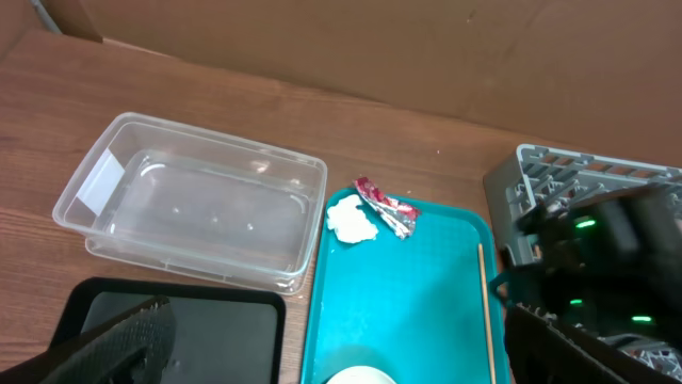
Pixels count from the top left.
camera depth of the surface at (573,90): 67.6 cm
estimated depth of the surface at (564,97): 69.6 cm
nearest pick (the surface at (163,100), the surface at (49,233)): The surface at (49,233)
